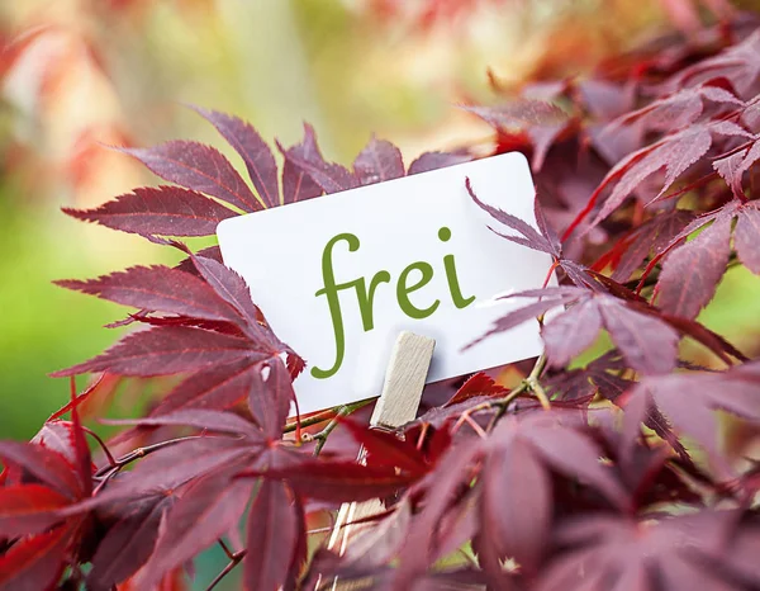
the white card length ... 8 centimetres
